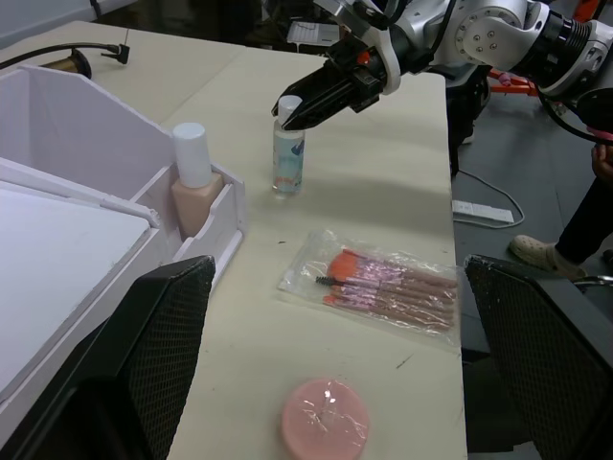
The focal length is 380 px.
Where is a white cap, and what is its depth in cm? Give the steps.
Location: (190, 146)
Edges: (187, 123), (197, 186)
Size in the image = √((197 - 187)² + (186 - 123)²) = 64 px
Actual size ≈ 5.0 cm
Distance from the camera = focal length · actual size / size in the image = 380 · 5.0 / 64 = 29.7 cm
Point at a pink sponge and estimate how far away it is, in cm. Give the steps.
Location: (324, 419)
Edges: (282, 419), (368, 419)
Size in the image = 368 - 282 = 86 px
Actual size ≈ 5.6 cm
Distance from the camera = focal length · actual size / size in the image = 380 · 5.6 / 86 = 24.7 cm
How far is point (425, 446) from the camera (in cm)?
23.4
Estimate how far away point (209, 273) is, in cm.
9.9
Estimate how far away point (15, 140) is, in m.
0.306
